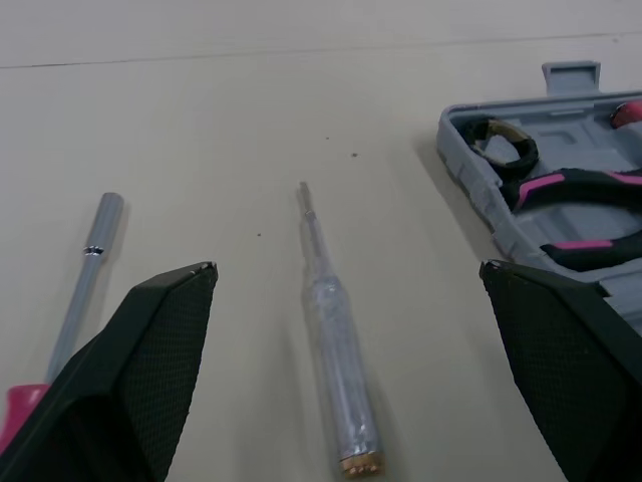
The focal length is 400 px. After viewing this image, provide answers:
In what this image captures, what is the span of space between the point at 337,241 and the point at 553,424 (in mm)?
122

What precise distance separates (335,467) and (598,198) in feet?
0.61

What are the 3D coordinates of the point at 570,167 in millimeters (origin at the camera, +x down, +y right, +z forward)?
(-40, 138, 215)

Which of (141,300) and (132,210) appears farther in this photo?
(132,210)

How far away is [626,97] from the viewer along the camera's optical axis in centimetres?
25.1

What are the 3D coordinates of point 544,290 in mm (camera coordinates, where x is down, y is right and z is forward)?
(10, 43, 75)

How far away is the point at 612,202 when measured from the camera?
20.4 cm

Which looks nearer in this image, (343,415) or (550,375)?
(550,375)

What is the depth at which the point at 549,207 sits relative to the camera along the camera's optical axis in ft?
0.65

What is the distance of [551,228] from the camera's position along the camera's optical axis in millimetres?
190

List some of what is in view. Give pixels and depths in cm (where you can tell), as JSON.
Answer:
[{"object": "clear-handled tester screwdriver", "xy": [335, 386]}, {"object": "pink-handled screwdriver", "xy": [84, 272], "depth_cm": 16.1}]

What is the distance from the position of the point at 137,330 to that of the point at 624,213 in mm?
233

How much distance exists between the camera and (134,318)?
67 mm

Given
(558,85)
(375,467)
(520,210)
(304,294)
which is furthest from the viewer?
(558,85)

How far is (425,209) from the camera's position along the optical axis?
0.20 meters

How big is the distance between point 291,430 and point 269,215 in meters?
0.10

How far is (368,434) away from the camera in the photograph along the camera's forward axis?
0.13m

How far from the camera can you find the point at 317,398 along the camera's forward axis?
0.457 feet
